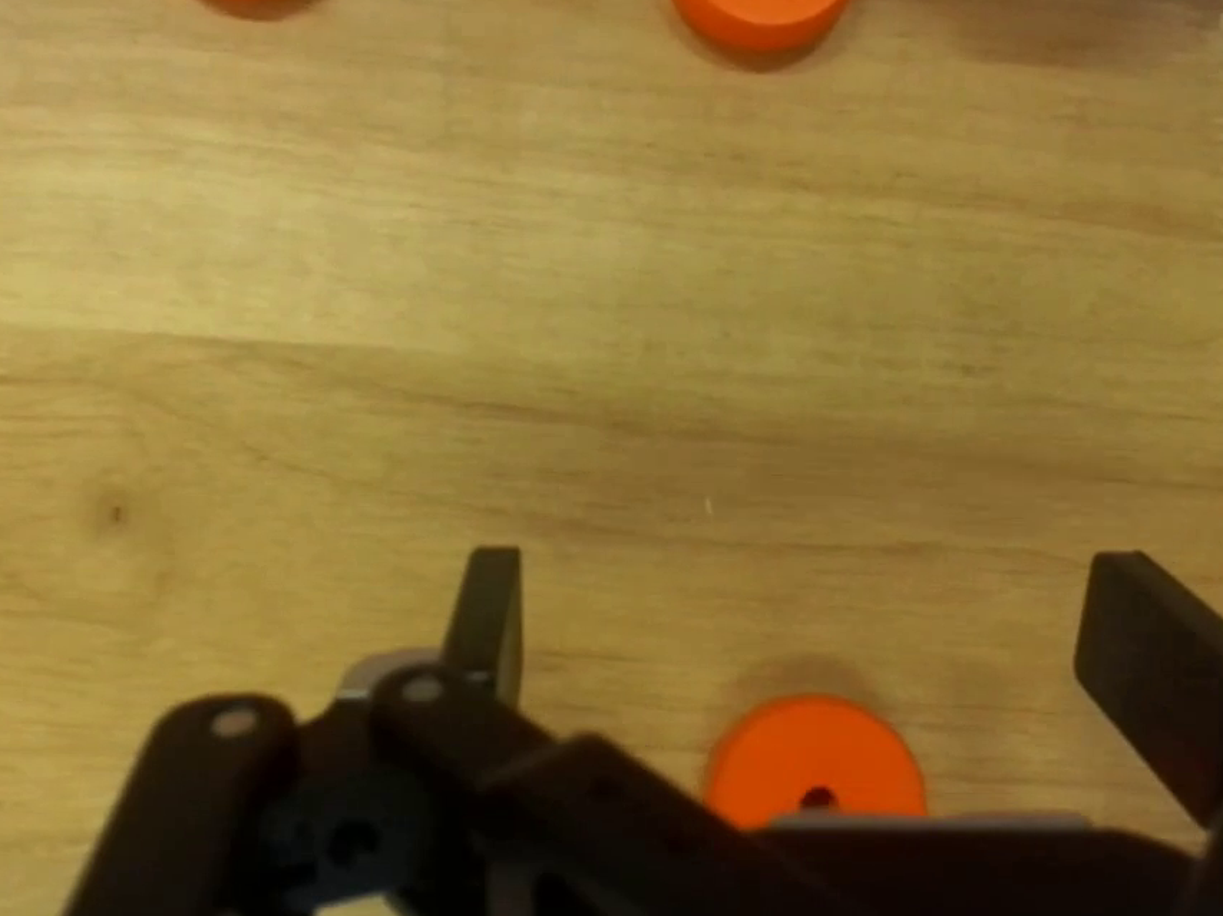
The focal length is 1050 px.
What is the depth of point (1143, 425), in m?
0.199
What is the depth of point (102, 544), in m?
0.182
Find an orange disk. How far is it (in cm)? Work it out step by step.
Position in the image: (816, 760)
Opposite edges: (707, 765), (910, 752)
Apparent size = √((910 − 707)² + (765 − 752)²) = 203 px
Real size ≈ 3.4 cm
Depth = focal length × real size / apparent size = 1050 × 3.4 / 203 = 17.6 cm
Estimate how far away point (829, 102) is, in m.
0.203
